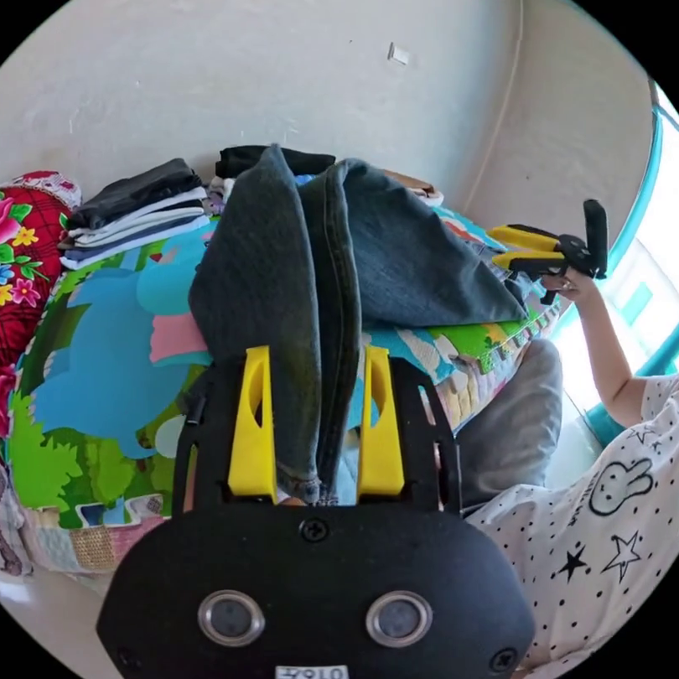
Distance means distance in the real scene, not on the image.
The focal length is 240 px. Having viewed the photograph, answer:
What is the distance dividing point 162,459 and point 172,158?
3.035ft

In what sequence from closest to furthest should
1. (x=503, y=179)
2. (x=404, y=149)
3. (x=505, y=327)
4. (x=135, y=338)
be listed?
(x=135, y=338), (x=505, y=327), (x=404, y=149), (x=503, y=179)

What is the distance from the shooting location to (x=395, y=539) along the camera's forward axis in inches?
1.69

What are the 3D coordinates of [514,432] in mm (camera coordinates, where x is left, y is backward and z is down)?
(-384, -413, 199)

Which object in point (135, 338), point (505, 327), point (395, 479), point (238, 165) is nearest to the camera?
point (395, 479)

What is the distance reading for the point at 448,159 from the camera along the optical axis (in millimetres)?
1126

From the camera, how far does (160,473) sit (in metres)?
0.170

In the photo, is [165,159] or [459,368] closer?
[459,368]

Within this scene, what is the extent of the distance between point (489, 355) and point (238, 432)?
40.5cm

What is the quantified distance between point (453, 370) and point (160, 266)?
0.550 metres

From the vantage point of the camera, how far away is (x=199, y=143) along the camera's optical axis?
1.833 feet

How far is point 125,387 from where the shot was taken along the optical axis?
0.211 m

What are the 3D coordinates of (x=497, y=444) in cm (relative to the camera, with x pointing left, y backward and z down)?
(-35.3, -42.8, 22.8)

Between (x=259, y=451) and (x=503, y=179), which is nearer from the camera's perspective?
(x=259, y=451)

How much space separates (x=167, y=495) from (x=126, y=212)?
1.811 ft

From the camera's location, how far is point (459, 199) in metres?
1.441

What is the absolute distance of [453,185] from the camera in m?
1.318

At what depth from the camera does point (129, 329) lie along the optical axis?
0.869 ft

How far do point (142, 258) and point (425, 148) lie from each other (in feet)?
4.610

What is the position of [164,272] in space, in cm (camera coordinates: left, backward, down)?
(32.7, -35.9, -13.0)

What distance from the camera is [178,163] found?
1.453 feet

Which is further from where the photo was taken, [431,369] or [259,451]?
[431,369]

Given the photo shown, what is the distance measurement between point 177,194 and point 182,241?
0.118 m
